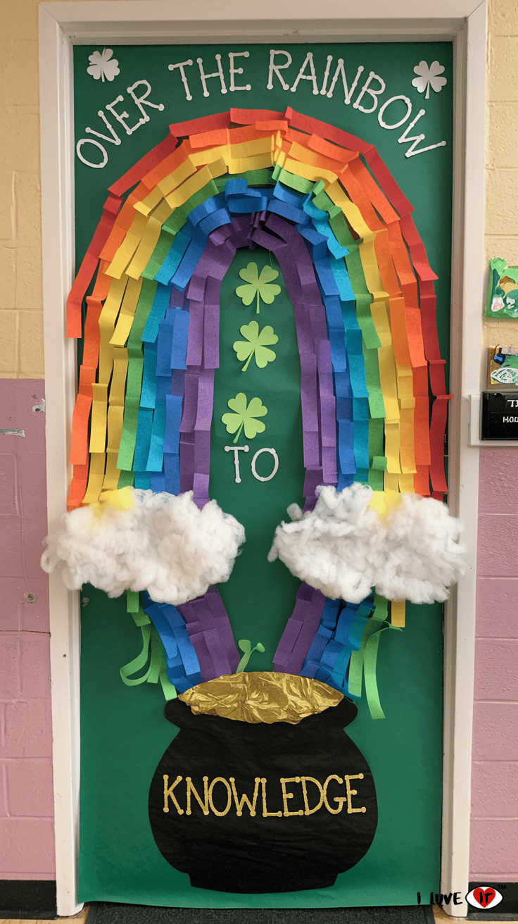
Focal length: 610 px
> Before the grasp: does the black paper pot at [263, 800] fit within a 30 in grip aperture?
Yes
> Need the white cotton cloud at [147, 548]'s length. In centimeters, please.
About 46.1 cm.
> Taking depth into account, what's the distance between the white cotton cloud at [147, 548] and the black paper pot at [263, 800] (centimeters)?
I'd say 69.4 cm.
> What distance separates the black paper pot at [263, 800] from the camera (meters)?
1.504 m or so.
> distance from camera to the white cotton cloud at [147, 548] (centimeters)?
Maybe 142.3 cm.
